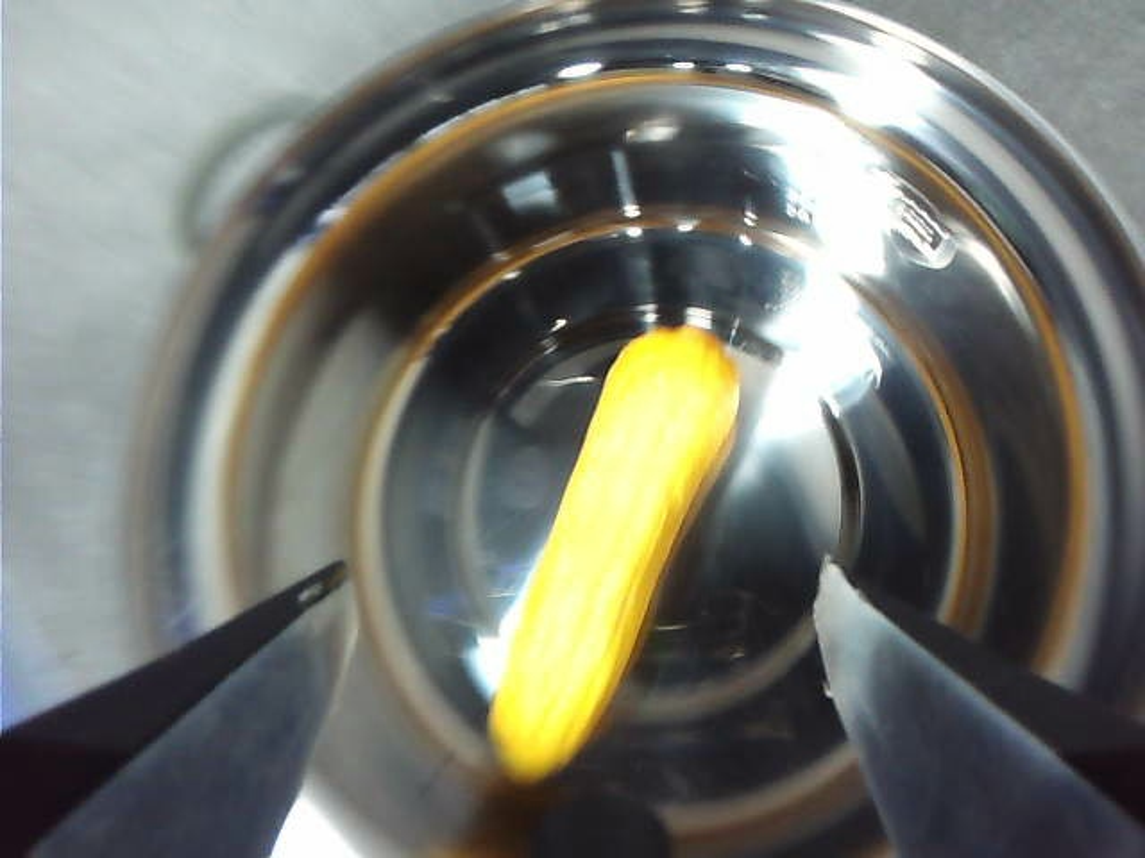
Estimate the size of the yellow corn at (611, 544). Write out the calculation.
Physical span ≈ 13.6 cm
Edge pixels: (513, 777), (703, 330)
Span in the image = √((703 − 513)² + (777 − 330)²) = 486 px
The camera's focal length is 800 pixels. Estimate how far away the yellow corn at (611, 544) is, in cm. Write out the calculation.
Distance from the camera = focal length × physical span ÷ span in the image = 800 × 13.6 ÷ 486 = 22.4 cm
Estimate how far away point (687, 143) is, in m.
0.246
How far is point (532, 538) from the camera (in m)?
0.295
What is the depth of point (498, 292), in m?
0.285
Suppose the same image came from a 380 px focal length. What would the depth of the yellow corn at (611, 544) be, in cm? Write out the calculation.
Distance from the camera = focal length × physical span ÷ span in the image = 380 × 13.6 ÷ 486 = 10.6 cm
